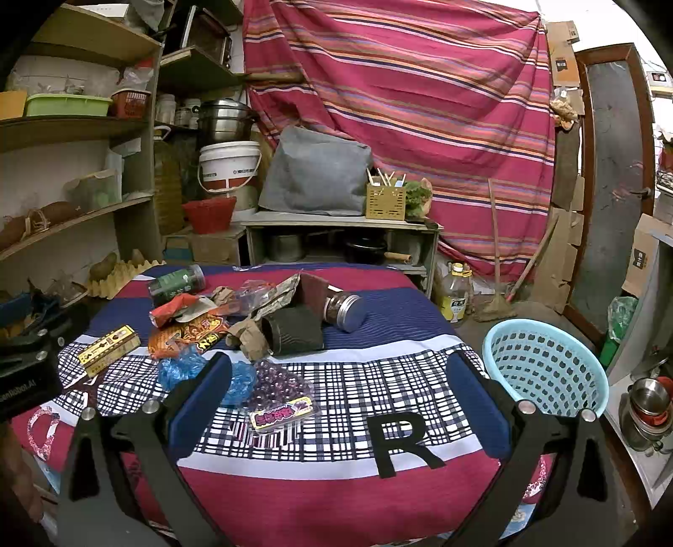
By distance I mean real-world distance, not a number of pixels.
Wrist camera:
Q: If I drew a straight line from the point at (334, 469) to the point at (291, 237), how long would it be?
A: approx. 95.2 cm
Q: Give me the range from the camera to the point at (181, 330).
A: approx. 34.6 cm
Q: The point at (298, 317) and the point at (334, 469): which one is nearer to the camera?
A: the point at (334, 469)
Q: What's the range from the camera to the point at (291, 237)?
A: approx. 105.8 cm
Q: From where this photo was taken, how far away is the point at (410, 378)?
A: approx. 29.6 cm
